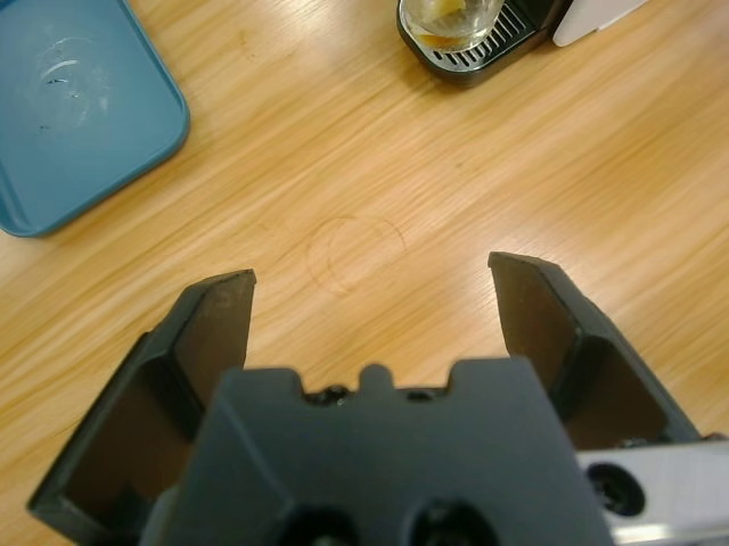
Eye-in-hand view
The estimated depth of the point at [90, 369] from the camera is 0.247 m.
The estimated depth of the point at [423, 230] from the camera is 0.251 m.
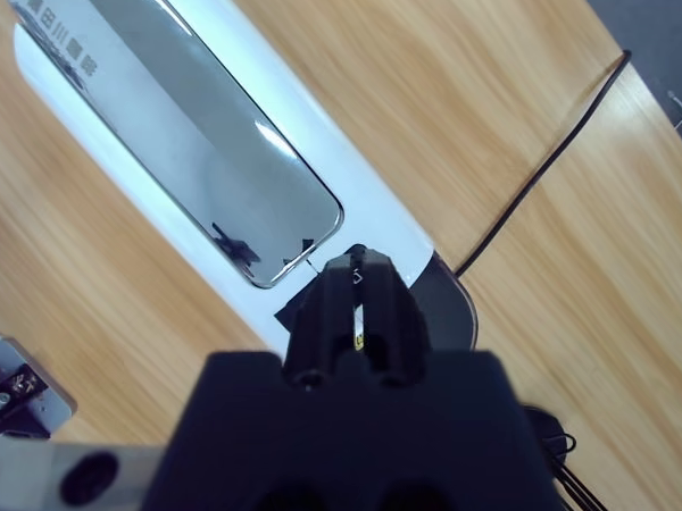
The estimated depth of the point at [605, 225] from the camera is 0.351 m.
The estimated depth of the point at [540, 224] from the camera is 0.351 m.
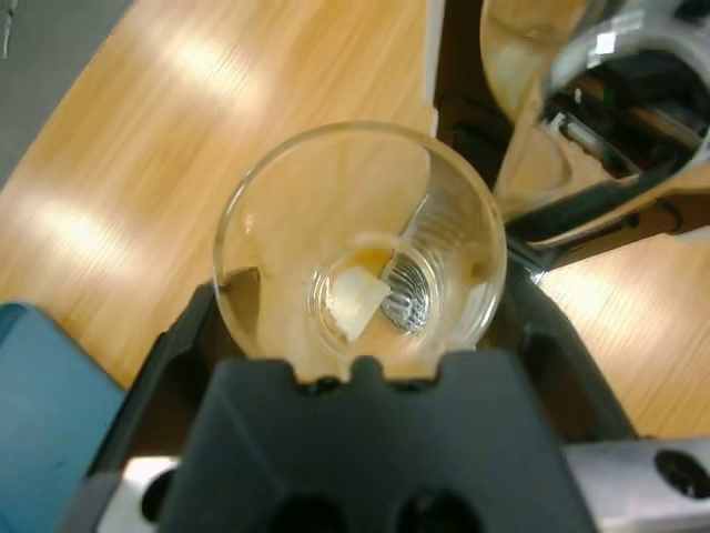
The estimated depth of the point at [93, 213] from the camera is 0.269 m.
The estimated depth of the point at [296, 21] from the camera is 0.265 m.
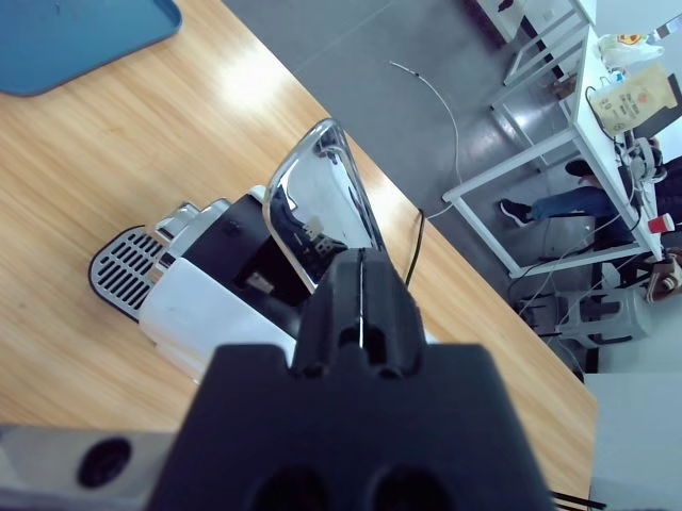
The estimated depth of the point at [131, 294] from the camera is 0.286 m.
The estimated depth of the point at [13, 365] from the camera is 0.246 m.
